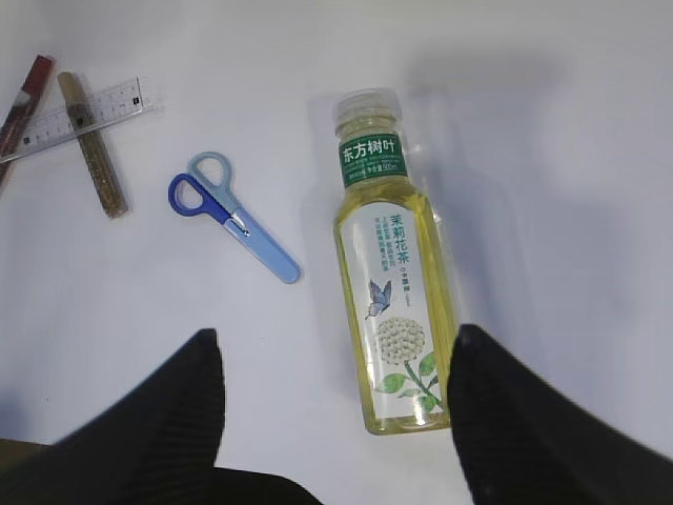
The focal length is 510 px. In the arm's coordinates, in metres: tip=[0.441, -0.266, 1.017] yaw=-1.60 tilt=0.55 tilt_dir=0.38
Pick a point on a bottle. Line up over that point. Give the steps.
Bottle: at (403, 325)
Spot straight below the gripper: (400, 299)
Error right in the picture ≈ 0.002 m
Error up in the picture ≈ -0.015 m
Picture right, in the arm's axes = (cos(yaw), sin(yaw)) = (cos(-1.60), sin(-1.60)) = (-0.029, -1.000)
Picture up, in the arm's axes = (-sin(yaw), cos(yaw)) = (1.000, -0.029)
Move = error right × picture right + error up × picture up = 0.002 × (-0.029, -1.000) + (-0.015) × (1.000, -0.029) = (-0.015, -0.002) m
New position = tip + move = (0.441, -0.266) + (-0.015, -0.002) = (0.426, -0.268) m
Length of the move = √((-0.015)² + (-0.002)²) = 0.015 m
Lined up to begin with (within 0.02 m)? 0.015 < 0.02, so yes
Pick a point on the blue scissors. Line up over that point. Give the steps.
Blue scissors: at (221, 204)
Spot straight below the gripper: (400, 299)
Error right in the picture ≈ -0.136 m
Error up in the picture ≈ 0.065 m
Picture right, in the arm's axes = (cos(yaw), sin(yaw)) = (cos(-1.60), sin(-1.60)) = (-0.029, -1.000)
Picture up, in the arm's axes = (-sin(yaw), cos(yaw)) = (1.000, -0.029)
Move = error right × picture right + error up × picture up = -0.136 × (-0.029, -1.000) + 0.065 × (1.000, -0.029) = (0.069, 0.134) m
New position = tip + move = (0.441, -0.266) + (0.069, 0.134) = (0.510, -0.132) m
Length of the move = √(0.069² + 0.134²) = 0.151 m
Lined up to begin with (within 0.02 m)? 0.151 ≥ 0.02, so no
